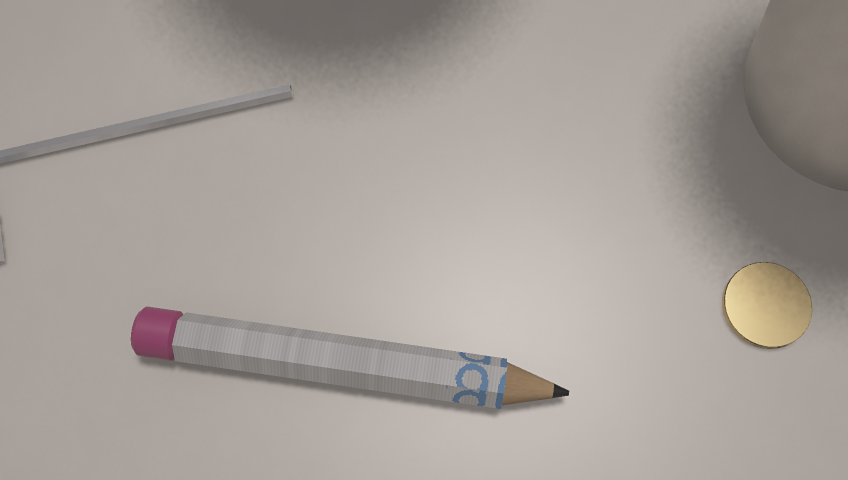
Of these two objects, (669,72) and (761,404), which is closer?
(761,404)

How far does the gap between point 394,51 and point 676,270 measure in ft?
0.271

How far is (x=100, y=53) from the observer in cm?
22.0

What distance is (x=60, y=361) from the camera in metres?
0.199

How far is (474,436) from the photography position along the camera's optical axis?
193 mm

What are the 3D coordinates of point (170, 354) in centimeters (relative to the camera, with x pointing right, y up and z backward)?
(-5.3, -2.4, -19.1)

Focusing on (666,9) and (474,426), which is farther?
(666,9)

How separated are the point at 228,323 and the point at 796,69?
0.410 ft

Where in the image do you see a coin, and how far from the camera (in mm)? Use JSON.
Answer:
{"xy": [767, 305], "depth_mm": 199}

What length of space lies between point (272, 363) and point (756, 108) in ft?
0.396

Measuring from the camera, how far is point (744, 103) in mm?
214

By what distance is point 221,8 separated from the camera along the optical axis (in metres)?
0.223

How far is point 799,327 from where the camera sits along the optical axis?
0.197 metres

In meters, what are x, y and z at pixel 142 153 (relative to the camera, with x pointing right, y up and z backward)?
(-0.065, 0.020, -0.212)

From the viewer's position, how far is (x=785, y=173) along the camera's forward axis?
0.209 m

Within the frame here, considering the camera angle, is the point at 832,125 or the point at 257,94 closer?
the point at 832,125

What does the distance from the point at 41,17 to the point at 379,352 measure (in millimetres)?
118

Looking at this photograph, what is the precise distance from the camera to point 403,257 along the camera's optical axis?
205 millimetres
